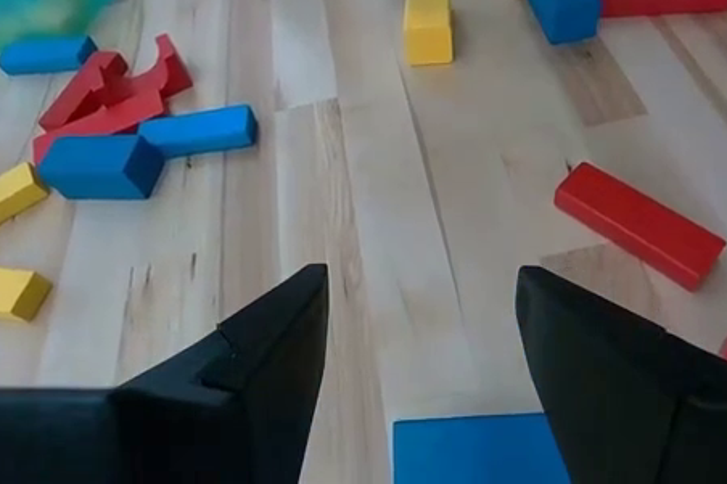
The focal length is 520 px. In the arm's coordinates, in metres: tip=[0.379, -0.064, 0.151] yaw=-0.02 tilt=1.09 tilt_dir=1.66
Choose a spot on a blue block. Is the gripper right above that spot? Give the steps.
Blue block: at (480, 449)
Spot straight below the gripper: (470, 457)
Gap right in the image ≈ 0.004 m
Gap up in the image ≈ 0.002 m
Image right, in the arm's axes = (cos(yaw), sin(yaw)) = (cos(-0.02), sin(-0.02)) = (1.000, -0.020)
Image up, in the arm's axes = (-sin(yaw), cos(yaw)) = (0.020, 1.000)
Move = gap right · image right + gap up · image up = 0.004 · (1.000, -0.020) + 0.002 · (0.020, 1.000) = (0.004, 0.002) m
Target = tip + move = (0.379, -0.064) + (0.004, 0.002) = (0.383, -0.062) m
Length of the move = √(0.004² + 0.002²) = 0.004 m
Lined up (within 0.02 m)? 0.004 < 0.02, so yes
